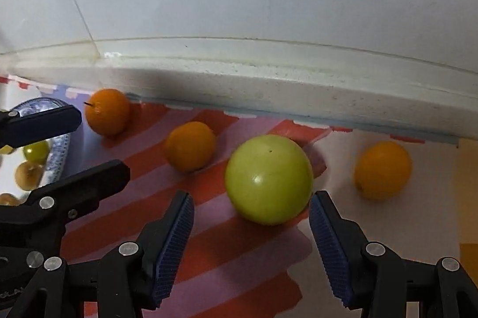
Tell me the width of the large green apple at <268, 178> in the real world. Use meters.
0.047 meters
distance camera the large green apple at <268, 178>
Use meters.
0.131 meters
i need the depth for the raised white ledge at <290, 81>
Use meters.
0.171 meters
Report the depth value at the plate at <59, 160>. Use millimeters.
186 millimeters
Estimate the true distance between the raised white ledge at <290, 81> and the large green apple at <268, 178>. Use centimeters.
6.9 centimeters
